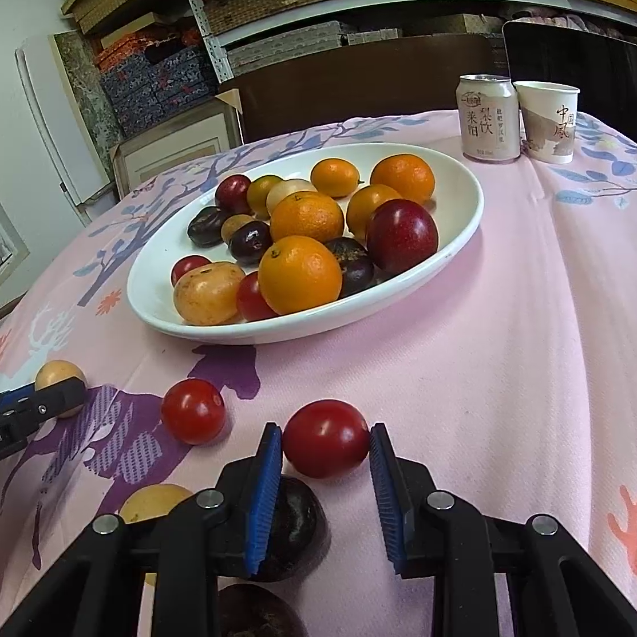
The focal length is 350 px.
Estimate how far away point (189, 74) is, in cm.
97.2
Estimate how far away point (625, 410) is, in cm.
10.7
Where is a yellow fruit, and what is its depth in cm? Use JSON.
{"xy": [153, 502], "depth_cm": 10.8}
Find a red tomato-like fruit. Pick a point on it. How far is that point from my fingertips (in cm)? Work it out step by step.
Where the fingertips would meet: pixel (329, 442), depth ≈ 12.9 cm
Red tomato-like fruit: pixel (326, 439), depth ≈ 11.3 cm
Ahead = object depth − fingertip depth = 11.3 − 12.9 = -1.6 cm
Right of the fingertips ≈ -0.1 cm
Down from the fingertips ≈ -0.5 cm
Straight-line distance = √(ahead² + right² + down²) = √((-1.6)² + (-0.1)² + (-0.5)²) = 1.7 cm
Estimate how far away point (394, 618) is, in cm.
8.9
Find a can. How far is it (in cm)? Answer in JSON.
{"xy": [488, 118], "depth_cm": 26.1}
